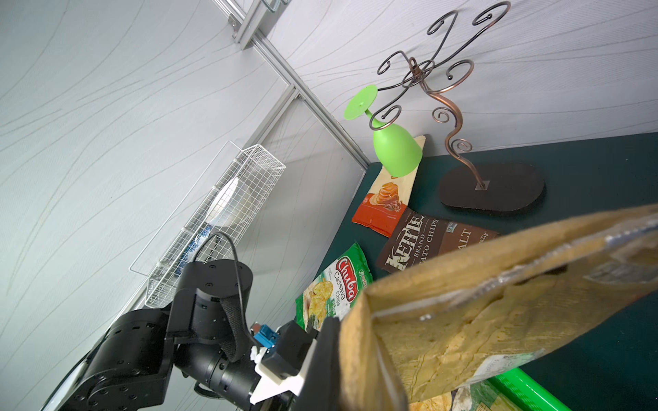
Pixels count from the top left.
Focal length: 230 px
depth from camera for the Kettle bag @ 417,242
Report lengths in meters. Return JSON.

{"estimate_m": 0.565}

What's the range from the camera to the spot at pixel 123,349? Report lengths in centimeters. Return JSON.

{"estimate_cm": 22.0}

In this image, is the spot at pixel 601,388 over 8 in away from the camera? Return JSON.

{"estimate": true}

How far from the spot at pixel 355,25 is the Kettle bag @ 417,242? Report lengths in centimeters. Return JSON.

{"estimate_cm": 47.8}

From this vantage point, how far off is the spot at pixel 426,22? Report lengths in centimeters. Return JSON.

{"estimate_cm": 42.6}

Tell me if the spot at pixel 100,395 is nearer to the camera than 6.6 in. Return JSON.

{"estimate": false}

